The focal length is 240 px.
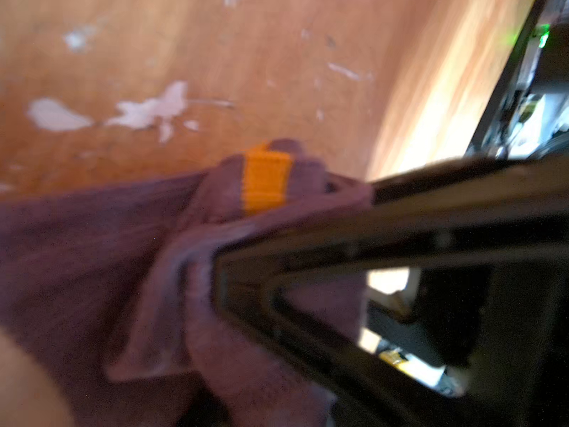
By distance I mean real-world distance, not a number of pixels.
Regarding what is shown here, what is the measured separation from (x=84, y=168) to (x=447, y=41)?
0.614 feet

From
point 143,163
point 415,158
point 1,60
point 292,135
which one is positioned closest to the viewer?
point 1,60

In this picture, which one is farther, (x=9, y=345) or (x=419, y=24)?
(x=419, y=24)

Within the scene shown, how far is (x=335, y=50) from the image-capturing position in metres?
0.091

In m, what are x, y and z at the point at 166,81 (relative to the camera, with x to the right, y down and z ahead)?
(-0.031, -0.032, 0.059)

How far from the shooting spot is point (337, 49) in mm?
91

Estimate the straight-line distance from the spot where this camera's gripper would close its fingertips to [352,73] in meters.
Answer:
0.109

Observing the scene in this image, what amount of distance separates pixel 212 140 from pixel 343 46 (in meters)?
0.064

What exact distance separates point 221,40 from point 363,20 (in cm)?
6.4

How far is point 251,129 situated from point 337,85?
0.143 ft

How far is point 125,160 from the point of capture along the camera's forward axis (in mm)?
59

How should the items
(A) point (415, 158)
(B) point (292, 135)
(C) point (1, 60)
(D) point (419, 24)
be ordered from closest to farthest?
(C) point (1, 60) < (B) point (292, 135) < (D) point (419, 24) < (A) point (415, 158)

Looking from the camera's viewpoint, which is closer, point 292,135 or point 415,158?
point 292,135

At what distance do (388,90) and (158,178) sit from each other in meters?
0.113

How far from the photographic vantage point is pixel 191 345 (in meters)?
0.065

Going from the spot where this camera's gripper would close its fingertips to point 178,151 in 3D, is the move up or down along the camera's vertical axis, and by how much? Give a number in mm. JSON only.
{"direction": "up", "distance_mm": 65}

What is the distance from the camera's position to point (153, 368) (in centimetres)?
6.7

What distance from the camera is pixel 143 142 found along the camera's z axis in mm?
60

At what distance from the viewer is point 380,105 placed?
119mm

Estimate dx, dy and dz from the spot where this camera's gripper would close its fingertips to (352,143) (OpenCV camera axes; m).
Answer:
(0.038, -0.079, 0.020)

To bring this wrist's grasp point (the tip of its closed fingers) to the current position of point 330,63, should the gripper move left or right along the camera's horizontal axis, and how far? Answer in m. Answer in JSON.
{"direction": "right", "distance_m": 0.023}

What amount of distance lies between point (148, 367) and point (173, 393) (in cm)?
2.3

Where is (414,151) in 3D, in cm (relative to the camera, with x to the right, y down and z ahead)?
(8.3, -3.8, 15.7)

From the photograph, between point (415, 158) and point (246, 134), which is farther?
point (415, 158)

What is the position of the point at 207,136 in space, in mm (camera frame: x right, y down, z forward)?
(-23, -22, 70)

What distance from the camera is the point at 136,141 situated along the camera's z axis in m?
0.059

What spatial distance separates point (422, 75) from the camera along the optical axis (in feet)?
0.446
